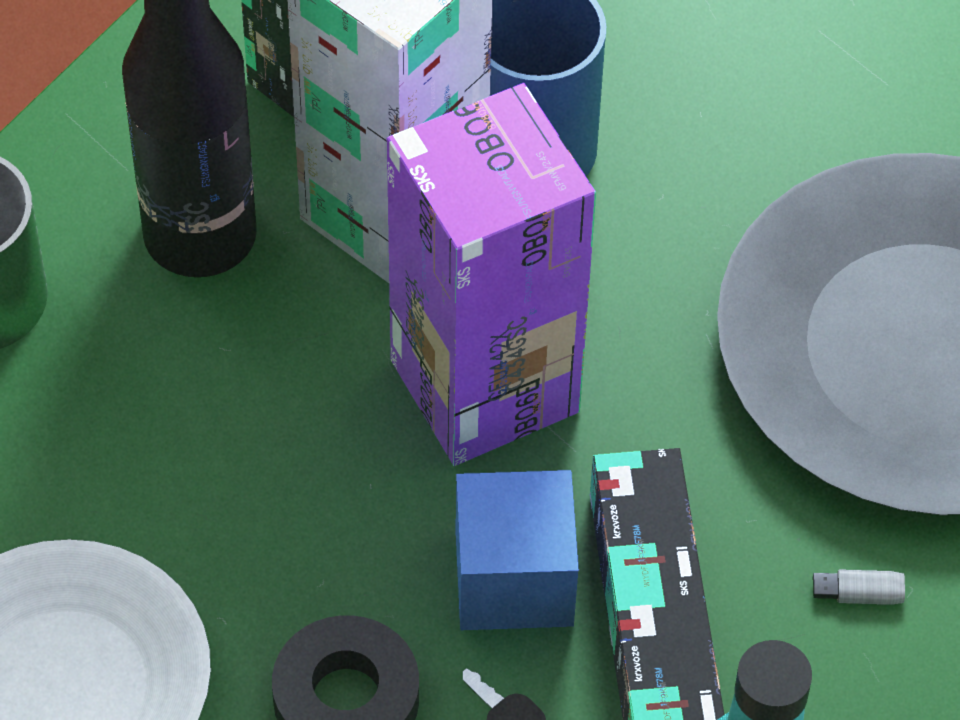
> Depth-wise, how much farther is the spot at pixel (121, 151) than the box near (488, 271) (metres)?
0.24 m
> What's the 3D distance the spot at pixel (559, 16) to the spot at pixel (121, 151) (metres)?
0.25 m
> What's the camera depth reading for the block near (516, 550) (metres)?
1.52 m
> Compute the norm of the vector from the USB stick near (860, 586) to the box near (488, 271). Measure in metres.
0.25 m
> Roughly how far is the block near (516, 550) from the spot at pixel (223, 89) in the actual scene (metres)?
0.27 m
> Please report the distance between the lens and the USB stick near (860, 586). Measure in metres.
1.56 m
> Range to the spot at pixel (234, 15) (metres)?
1.76 m
